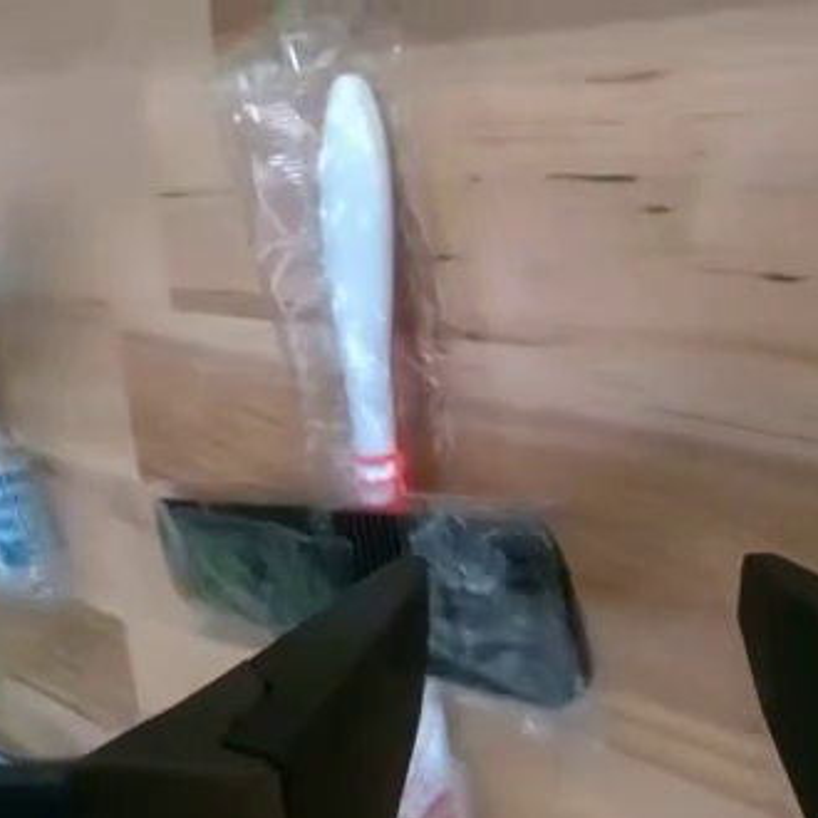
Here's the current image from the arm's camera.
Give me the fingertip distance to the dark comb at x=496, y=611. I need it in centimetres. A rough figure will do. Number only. 3
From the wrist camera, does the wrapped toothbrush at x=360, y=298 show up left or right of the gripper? left
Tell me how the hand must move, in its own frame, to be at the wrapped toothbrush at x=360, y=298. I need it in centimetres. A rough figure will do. left 4, up 3, forward 4
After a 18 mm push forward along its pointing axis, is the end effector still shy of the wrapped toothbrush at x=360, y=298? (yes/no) yes
